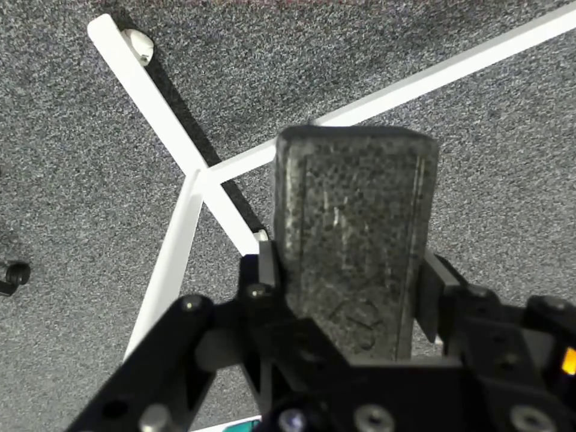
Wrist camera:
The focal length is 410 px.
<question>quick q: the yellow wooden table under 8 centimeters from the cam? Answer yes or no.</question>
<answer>This image doesn't seem to have a yellow wooden table in it.</answer>
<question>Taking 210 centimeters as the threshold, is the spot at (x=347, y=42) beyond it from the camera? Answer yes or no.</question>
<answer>No</answer>
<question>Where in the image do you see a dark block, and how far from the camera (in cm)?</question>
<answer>(x=354, y=204), 14.4 centimeters</answer>
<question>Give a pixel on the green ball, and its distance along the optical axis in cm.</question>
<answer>I can't answer that: there isn't a green ball in the photo.</answer>
